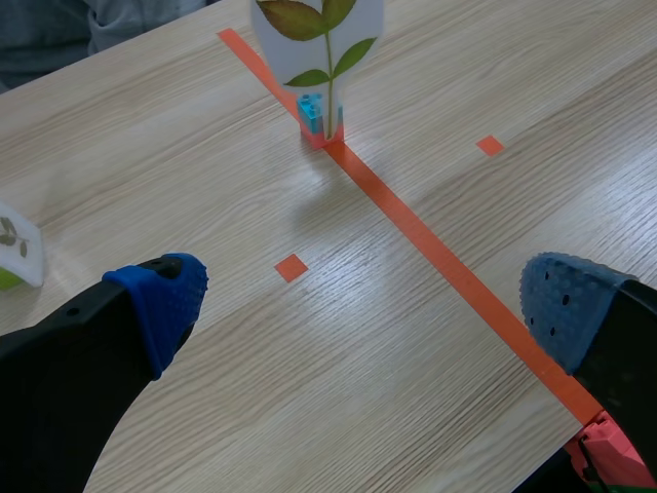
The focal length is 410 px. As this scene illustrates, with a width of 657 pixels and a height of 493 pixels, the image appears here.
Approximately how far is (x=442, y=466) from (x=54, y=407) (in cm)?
24.4

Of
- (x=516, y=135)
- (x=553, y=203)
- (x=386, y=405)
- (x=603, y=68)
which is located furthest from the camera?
(x=603, y=68)

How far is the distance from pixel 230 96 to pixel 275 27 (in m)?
0.176

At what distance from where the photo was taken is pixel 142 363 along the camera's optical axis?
89 mm

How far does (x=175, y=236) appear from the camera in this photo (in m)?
0.350

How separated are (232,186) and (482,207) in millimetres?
222

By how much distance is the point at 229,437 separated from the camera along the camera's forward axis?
0.888 feet

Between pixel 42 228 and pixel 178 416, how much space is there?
22.6 centimetres

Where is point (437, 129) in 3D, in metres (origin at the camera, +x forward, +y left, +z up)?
(0.385, -0.101, 0.119)

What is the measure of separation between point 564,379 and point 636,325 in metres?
0.231

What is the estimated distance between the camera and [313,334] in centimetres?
30.0

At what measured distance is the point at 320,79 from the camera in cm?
31.0

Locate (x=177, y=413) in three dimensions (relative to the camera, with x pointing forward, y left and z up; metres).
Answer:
(0.281, 0.109, -0.111)

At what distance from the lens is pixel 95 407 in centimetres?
7.5

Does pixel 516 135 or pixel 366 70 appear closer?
pixel 516 135

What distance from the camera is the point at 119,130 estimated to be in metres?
0.417

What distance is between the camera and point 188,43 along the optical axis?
0.477m

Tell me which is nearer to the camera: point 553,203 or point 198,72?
point 553,203

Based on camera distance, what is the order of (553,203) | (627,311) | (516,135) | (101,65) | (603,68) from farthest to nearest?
(101,65), (603,68), (516,135), (553,203), (627,311)

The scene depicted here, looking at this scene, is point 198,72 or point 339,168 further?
point 198,72

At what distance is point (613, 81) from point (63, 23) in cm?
89.0

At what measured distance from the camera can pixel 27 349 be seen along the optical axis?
6.2cm

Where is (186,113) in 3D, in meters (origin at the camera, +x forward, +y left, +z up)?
(0.422, 0.153, 0.148)
